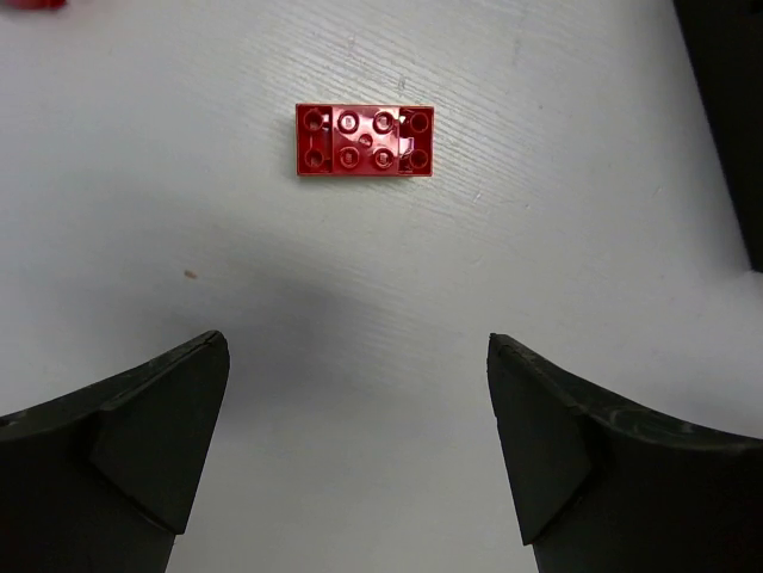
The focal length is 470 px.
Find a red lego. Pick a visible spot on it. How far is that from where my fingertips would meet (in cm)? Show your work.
Where the fingertips would meet: at (355, 343), depth ≈ 14.9 cm
Red lego: at (342, 140), depth ≈ 21.3 cm
Forward = object depth − fingertip depth = 21.3 − 14.9 = 6.4 cm
Right of the fingertips ≈ -0.8 cm
Down from the fingertips ≈ -8.5 cm
Distance = √(forward² + right² + down²) = √(6.4² + (-0.8)² + (-8.5)²) = 10.7 cm
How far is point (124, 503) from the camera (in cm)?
8.9
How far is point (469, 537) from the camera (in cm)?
32.1
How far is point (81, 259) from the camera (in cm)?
24.8
